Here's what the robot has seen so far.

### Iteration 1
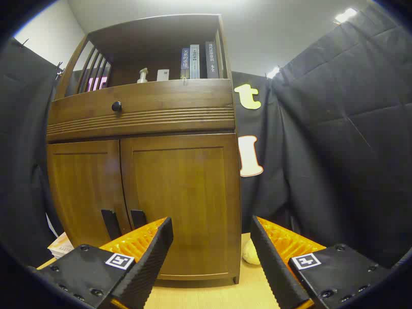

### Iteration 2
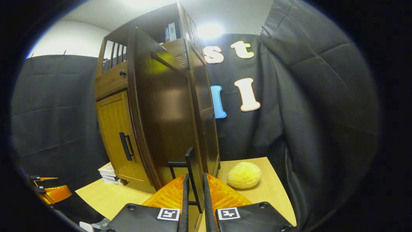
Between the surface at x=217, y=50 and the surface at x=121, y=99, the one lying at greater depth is the surface at x=217, y=50.
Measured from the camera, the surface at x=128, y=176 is 0.528 m away.
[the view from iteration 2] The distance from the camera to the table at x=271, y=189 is 0.440 m.
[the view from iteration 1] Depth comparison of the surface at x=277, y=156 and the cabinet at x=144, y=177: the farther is the surface at x=277, y=156.
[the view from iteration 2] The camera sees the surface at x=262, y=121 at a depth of 1.000 m.
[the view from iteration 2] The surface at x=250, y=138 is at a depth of 1.023 m.
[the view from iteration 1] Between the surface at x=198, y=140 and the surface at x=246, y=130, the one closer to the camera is the surface at x=198, y=140.
